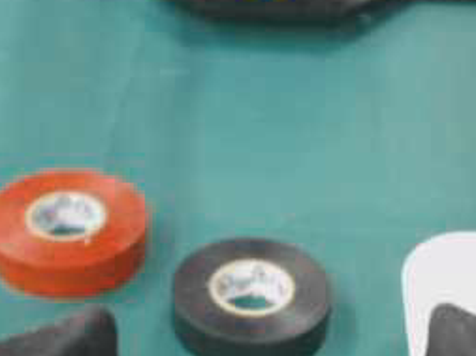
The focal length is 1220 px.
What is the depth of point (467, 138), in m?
0.661
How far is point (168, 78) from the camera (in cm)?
68.8
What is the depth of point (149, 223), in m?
0.585
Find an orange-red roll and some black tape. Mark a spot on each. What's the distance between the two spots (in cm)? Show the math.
Orange-red roll: pixel (66, 230), depth ≈ 56.3 cm
Black tape: pixel (254, 321), depth ≈ 50.8 cm
Offset in the image plane ≈ 9.7 cm
Depth offset = 56.3 - 50.8 = 5.5 cm
Total distance = √(offset in the image plane² + depth offset²) = √(9.7² + 5.5²) = 11.2 cm
